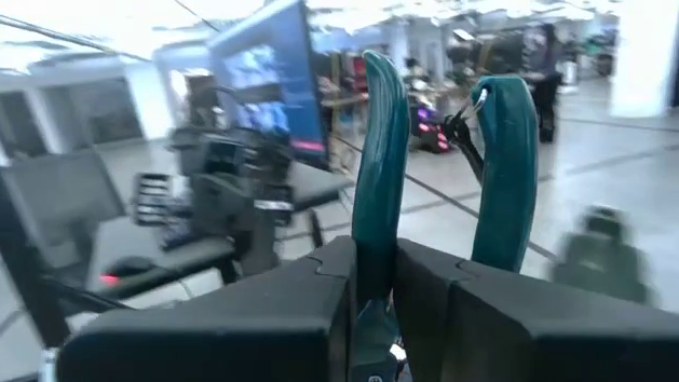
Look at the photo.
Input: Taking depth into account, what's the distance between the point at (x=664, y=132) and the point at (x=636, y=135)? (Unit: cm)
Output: 36.5
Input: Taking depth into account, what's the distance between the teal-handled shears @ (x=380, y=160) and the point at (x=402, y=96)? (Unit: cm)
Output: 2.0
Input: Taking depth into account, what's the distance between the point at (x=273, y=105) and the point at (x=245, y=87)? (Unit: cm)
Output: 18.8
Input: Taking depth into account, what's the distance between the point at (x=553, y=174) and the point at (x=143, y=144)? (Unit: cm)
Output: 504.4
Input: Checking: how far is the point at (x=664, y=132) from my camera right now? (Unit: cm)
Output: 460.5
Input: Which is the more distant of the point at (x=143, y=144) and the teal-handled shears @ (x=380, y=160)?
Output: point at (x=143, y=144)
